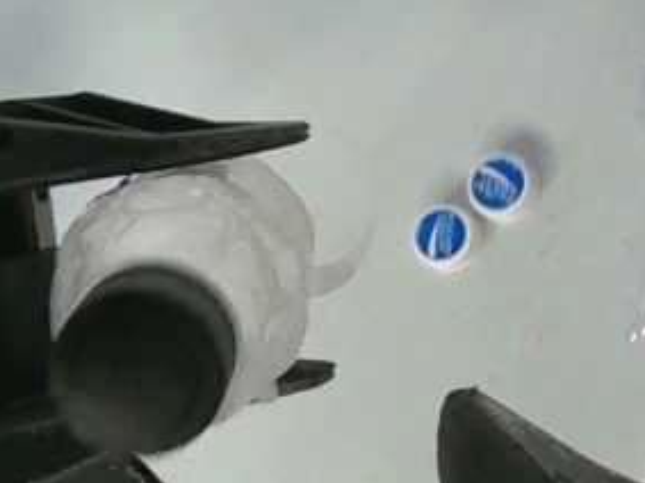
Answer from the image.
### Which is closest to the camera between the point at <201, 12> and the point at <121, 240>?
The point at <121, 240>.

### Which is closest to the camera between the point at <472, 42> and the point at <3, 295>?
The point at <3, 295>.

### Which is closest to the camera between the point at <637, 285> and the point at <147, 235>?
The point at <147, 235>.

### What is the Euclidean distance between the point at <637, 285> and the point at <147, 235>? A rough figure will do.
31 cm.

### Using depth, how far is the point at <472, 42> from the point at <121, 240>? A rough figure will do.
34 cm.

### The point at <589, 438> — depth? A rough figure will do.
44 cm.

### Could you work out the distance between the point at <201, 12> and the point at <3, 295>? A rough figure will do.
34 cm.

